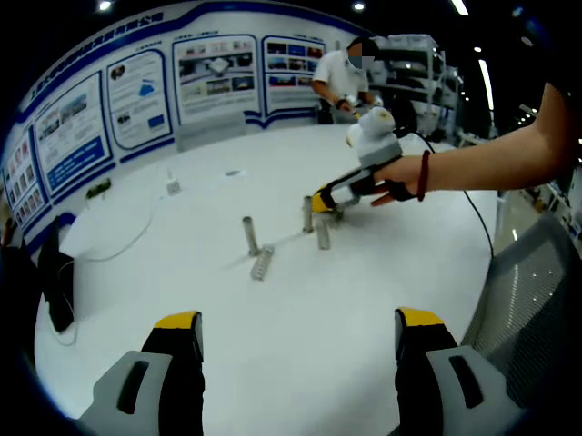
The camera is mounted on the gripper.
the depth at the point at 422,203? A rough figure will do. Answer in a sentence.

Seen from the camera, the point at 422,203 lies at a depth of 36 cm.

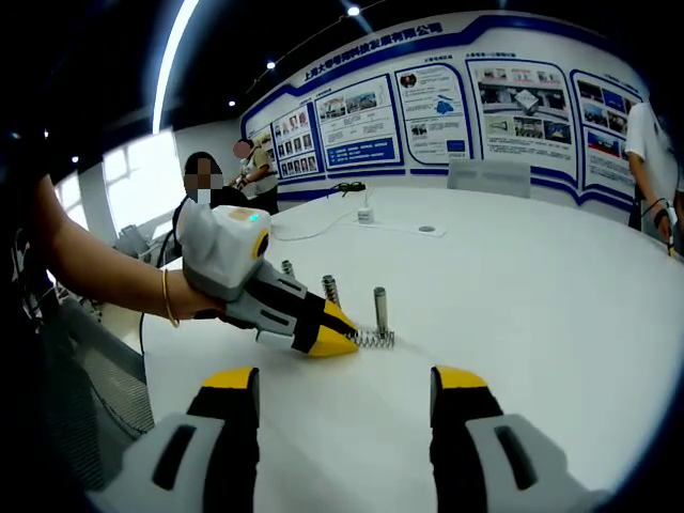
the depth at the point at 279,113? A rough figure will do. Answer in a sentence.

Seen from the camera, the point at 279,113 lies at a depth of 302 cm.

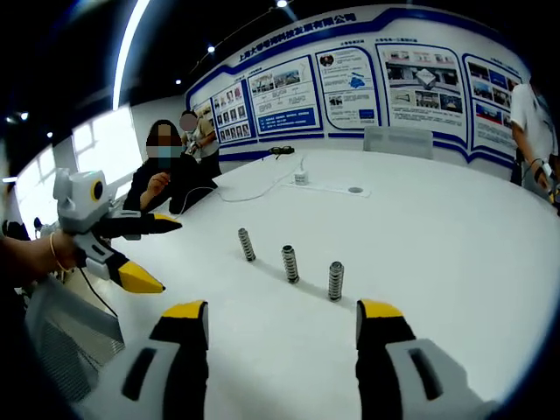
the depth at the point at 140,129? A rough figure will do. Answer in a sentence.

Seen from the camera, the point at 140,129 lies at a depth of 307 cm.

